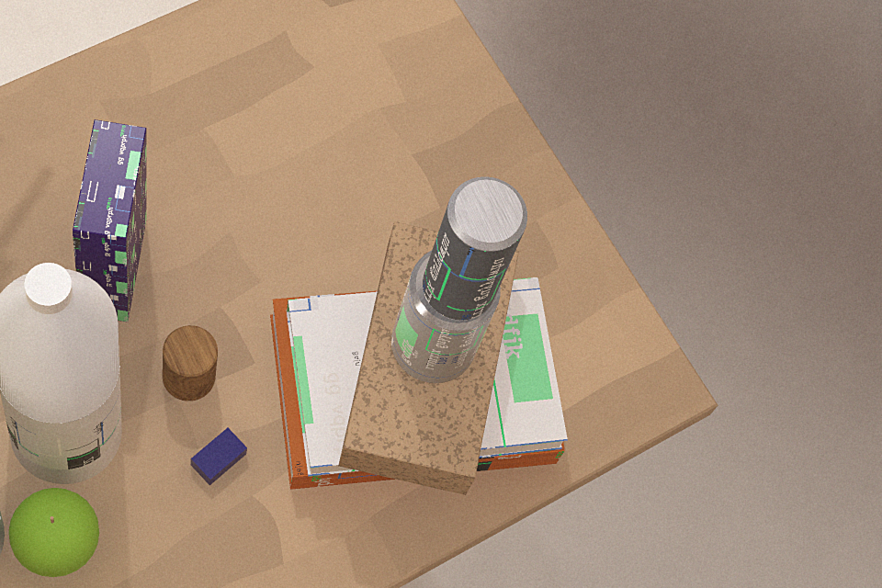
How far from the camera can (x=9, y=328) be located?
1302 mm

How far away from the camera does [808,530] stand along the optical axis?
7.762 feet

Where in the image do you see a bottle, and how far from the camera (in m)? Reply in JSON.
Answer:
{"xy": [60, 374], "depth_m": 1.313}

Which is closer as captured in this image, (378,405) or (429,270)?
(429,270)

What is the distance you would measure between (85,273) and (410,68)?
1.227 feet

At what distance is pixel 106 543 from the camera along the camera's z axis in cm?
152.0

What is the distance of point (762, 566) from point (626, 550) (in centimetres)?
16.7

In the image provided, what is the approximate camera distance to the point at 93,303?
51.75 inches

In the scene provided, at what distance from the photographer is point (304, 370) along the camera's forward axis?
153.3cm

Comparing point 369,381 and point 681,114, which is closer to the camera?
point 369,381

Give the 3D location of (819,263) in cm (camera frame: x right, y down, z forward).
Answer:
(48.8, -4.0, 250.5)

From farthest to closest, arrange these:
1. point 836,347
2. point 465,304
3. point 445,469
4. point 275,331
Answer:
point 836,347, point 275,331, point 445,469, point 465,304

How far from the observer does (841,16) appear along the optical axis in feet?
8.697

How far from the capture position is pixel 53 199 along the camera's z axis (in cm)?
162.1

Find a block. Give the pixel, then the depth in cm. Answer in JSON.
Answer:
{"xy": [219, 456], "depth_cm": 154.1}

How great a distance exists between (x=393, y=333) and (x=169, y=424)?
21.4 centimetres

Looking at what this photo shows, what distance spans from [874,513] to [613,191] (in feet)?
1.705

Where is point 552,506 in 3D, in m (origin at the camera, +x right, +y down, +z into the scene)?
(0.134, 0.255, 2.332)

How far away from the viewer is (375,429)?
57.91 inches
